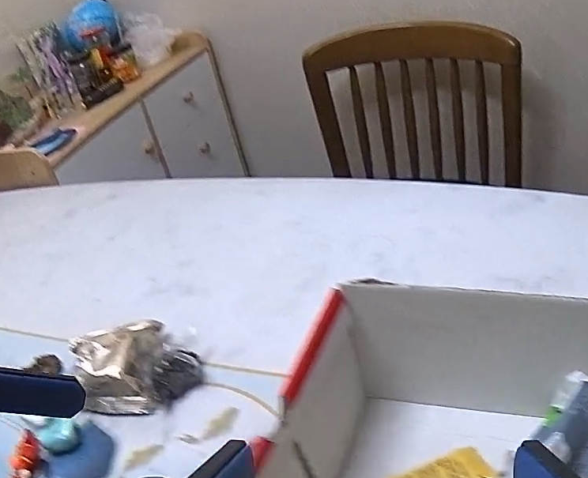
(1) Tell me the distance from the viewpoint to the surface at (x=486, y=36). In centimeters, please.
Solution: 97.4 cm
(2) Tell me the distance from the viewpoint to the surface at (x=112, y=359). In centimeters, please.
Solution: 48.0 cm
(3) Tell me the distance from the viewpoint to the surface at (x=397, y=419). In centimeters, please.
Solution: 39.4 cm
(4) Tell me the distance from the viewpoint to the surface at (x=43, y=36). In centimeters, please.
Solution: 124.6 cm
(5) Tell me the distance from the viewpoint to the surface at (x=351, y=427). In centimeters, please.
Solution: 38.6 cm
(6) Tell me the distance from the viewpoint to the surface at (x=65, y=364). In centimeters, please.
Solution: 54.7 cm
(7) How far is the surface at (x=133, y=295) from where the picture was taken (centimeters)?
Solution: 60.9 cm
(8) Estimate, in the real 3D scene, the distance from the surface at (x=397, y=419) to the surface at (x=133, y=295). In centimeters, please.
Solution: 33.0 cm
